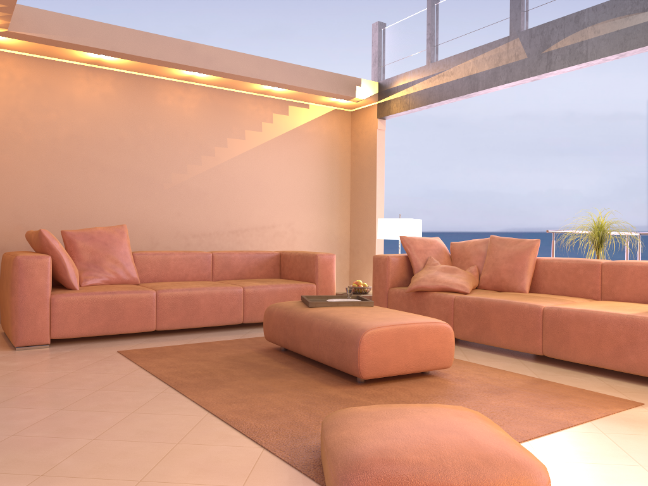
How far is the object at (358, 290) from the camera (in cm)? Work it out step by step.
Edge pixels: (347, 287), (372, 289)
True size ≈ 24.1 cm
Size in the image = sqrt((372 - 347)^2 + (289 - 287)^2) = 25 px
Focal length ≈ 560 px
Distance = focal length * true size / size in the image = 560 * 24.1 / 25 = 539.8 cm
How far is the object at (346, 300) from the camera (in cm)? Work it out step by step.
Edge pixels: (326, 300), (361, 300)
True size ≈ 24.2 cm
Size in the image = 361 - 326 = 35 px
Distance = focal length * true size / size in the image = 560 * 24.2 / 35 = 387.2 cm
